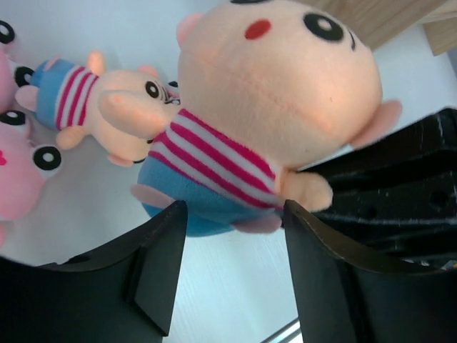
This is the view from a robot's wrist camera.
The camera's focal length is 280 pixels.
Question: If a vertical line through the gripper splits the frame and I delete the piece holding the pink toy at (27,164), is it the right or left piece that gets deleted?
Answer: Left.

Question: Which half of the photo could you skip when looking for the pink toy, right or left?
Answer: Right.

